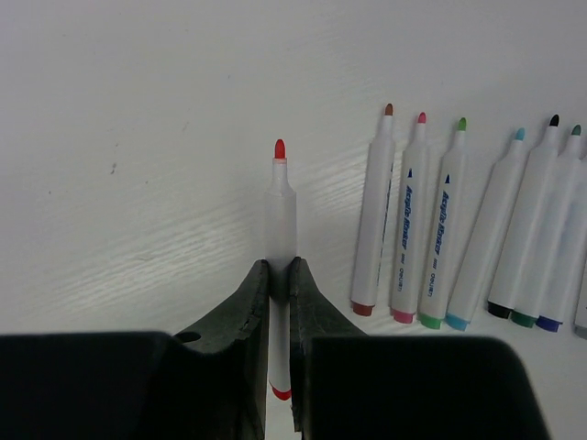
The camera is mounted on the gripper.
Question: quick q: the surface at (519,84) farther from cam than the uncapped red-tipped pen at (281,197)? Write 1 for yes and 0 for no.
Answer: 1

Question: Which one is more distant from the lens: the surface at (285,212) or the surface at (118,316)?
Answer: The surface at (118,316).

Question: At what distance from the camera does the surface at (382,43) appear? Answer in centimeters.
Answer: 19.7 cm.

Question: Tell me the distance from the camera to the surface at (527,304). Answer in centimeters.
Answer: 19.4 cm.

Question: The surface at (519,84) from the uncapped red-tipped pen at (281,197), distance? Answer in centimeters.
Answer: 16.1 cm.

Question: distance camera the surface at (221,243)
Answer in centimeters.
Answer: 19.6 cm.

Question: Estimate how far from the lens the surface at (98,197) is. Answer in centimeters.
Answer: 19.4 cm.

